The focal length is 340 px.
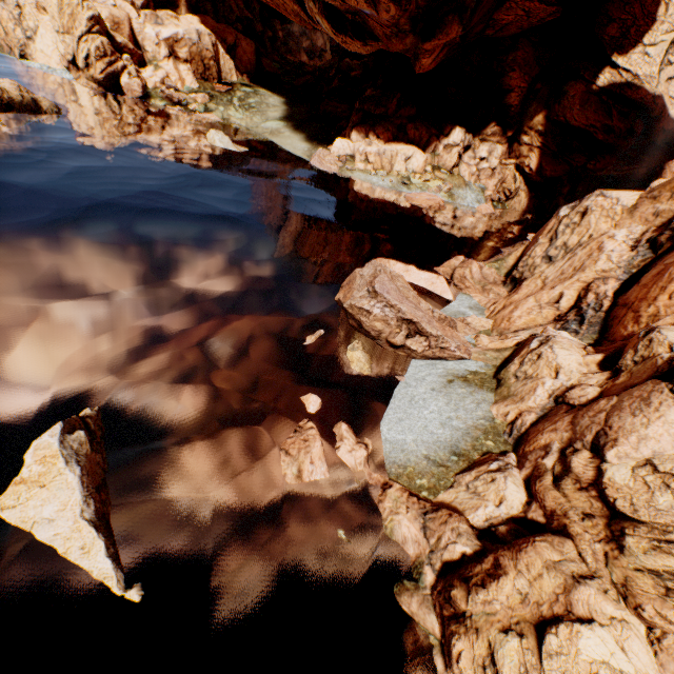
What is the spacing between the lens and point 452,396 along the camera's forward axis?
10945 mm

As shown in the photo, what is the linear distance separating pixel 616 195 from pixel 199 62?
51.4 meters

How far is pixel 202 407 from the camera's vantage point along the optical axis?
29.1 ft

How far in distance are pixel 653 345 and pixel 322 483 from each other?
853cm

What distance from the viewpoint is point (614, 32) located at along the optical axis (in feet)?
112

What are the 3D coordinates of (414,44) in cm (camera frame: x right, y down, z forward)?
(743, -2805, 3234)

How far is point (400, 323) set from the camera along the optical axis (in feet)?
39.6

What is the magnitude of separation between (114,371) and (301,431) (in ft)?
17.4

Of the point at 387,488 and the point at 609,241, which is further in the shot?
the point at 609,241

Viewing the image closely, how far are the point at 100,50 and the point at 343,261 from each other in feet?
131

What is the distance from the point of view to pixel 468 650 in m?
5.17

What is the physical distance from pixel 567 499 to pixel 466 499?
6.72ft

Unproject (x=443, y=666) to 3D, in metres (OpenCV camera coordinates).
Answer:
(1.86, 5.72, 5.86)

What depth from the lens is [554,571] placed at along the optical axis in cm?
568

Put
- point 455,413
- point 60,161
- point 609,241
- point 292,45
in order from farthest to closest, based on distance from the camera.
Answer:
point 292,45 → point 60,161 → point 609,241 → point 455,413

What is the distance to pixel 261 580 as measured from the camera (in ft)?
20.5

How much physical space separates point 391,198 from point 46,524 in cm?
3241

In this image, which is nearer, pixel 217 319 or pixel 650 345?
pixel 650 345

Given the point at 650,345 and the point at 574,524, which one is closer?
the point at 574,524

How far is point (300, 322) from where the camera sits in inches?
506

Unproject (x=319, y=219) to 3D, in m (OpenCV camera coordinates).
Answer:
(-1.16, -7.82, 22.44)

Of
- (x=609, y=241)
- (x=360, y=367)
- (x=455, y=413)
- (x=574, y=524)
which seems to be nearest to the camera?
(x=574, y=524)

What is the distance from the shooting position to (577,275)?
1328 centimetres
